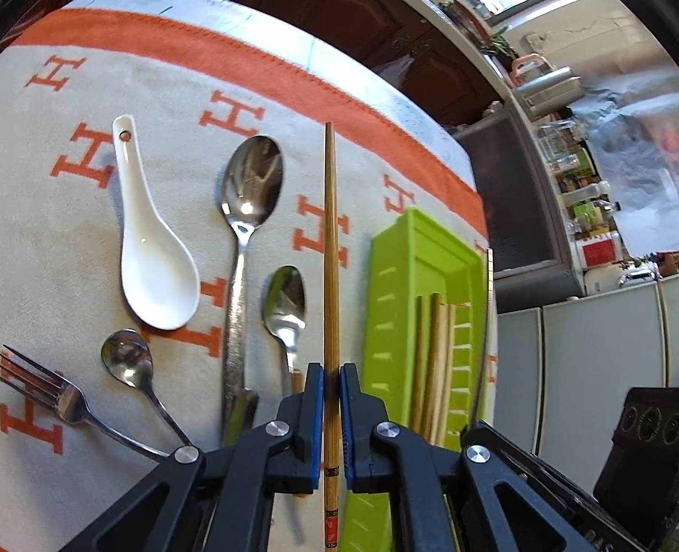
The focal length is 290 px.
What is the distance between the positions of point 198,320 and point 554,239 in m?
0.741

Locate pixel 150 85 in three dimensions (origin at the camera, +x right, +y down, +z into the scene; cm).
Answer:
(-13.6, -14.7, 14.7)

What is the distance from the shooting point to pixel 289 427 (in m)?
0.076

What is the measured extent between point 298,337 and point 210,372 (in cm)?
5.9

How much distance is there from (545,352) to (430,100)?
834 millimetres

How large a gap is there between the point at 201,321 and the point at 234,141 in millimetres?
126

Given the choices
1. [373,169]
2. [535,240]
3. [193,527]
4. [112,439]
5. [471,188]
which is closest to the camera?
[193,527]

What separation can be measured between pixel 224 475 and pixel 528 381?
70.0 centimetres

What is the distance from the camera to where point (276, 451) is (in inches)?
2.68

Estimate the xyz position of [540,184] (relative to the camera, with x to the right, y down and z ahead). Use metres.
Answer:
(0.532, -0.253, 0.609)

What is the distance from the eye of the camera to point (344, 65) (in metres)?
0.304

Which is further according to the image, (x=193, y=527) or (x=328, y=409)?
(x=328, y=409)

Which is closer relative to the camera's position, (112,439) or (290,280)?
(112,439)

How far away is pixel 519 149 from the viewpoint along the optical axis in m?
0.683

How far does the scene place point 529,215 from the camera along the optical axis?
24.88 inches

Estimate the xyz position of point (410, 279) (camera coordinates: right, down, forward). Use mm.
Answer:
(45, 2, 182)

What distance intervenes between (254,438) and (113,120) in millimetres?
204

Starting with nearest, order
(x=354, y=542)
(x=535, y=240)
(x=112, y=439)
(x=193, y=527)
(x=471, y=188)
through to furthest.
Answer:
(x=193, y=527), (x=112, y=439), (x=354, y=542), (x=471, y=188), (x=535, y=240)

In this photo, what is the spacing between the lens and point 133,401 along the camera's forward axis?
0.356 ft

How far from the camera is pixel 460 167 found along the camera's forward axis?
419 millimetres

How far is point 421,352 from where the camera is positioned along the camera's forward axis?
23.3 cm

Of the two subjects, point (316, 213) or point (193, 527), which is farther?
point (316, 213)

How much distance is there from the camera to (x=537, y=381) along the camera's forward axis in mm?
523
